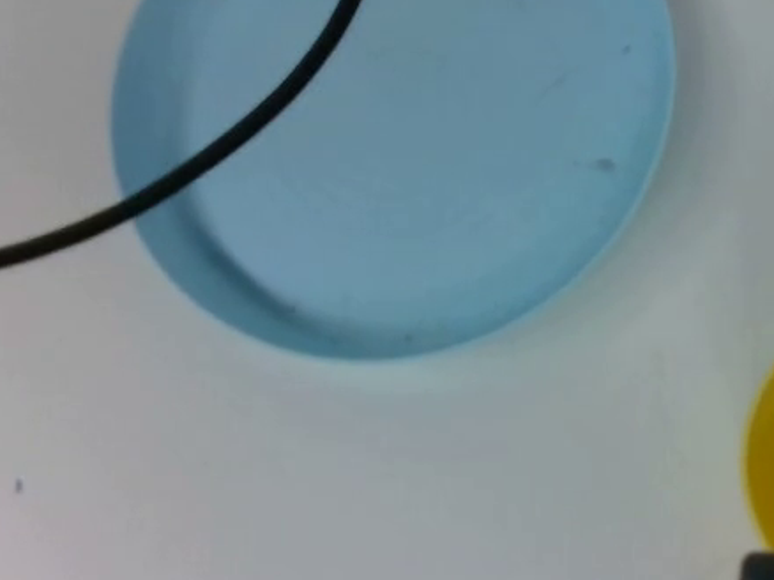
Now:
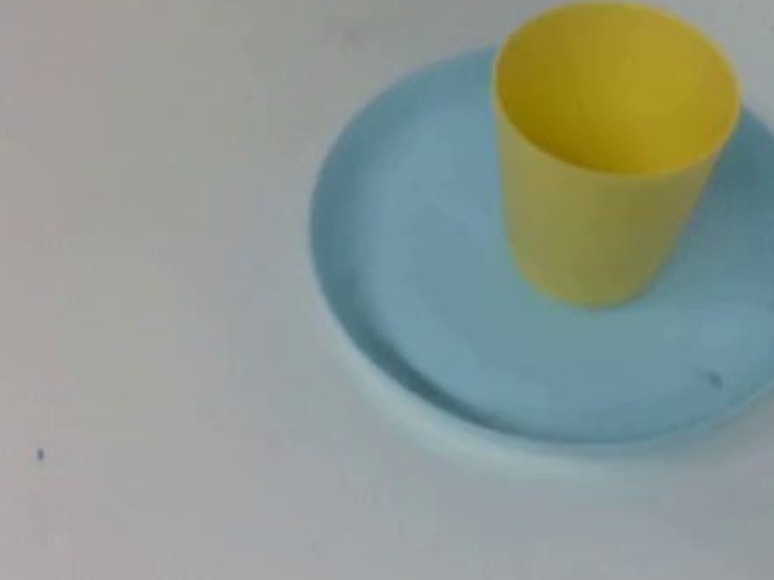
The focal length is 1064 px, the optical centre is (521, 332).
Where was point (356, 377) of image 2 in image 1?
[315, 452]
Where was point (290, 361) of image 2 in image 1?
[253, 434]
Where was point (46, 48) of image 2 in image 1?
[16, 59]
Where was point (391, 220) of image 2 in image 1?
[354, 265]
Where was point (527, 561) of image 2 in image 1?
out of view
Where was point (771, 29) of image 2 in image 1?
out of view
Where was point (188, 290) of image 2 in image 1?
[157, 352]
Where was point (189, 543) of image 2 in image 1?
out of view
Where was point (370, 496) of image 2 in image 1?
out of view
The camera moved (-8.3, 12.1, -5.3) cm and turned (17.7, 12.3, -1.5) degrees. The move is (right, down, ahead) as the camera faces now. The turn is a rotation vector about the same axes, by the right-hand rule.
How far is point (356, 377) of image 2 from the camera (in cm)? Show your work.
Match in image 1: (315, 452)
Lens distortion: small
With the camera's turn undone = (315, 452) rotated by (-17.7, -12.3, 1.5) degrees = (21, 823)
Disparity in y = 823 - 377 = 446 px
Pixels from centre = 823 - 332 = 491 px
Depth = (focal length * move down - pixels from centre * move ahead) / disparity = (1064 * 12.1 - 491 * (-5.3)) / 446 = (12874.4 - (-2602.3)) / 446 = 15476.7 / 446 = 34.7 cm
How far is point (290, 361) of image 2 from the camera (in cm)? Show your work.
Match in image 1: (253, 434)
Lens distortion: small
With the camera's turn undone = (253, 434) rotated by (-17.7, -12.3, 1.5) degrees = (-54, 803)
Disparity in y = 803 - 361 = 442 px
Pixels from centre = 803 - 332 = 471 px
Depth = (focal length * move down - pixels from centre * move ahead) / disparity = (1064 * 12.1 - 471 * (-5.3)) / 442 = (12874.4 - (-2496.3)) / 442 = 15370.7 / 442 = 34.8 cm
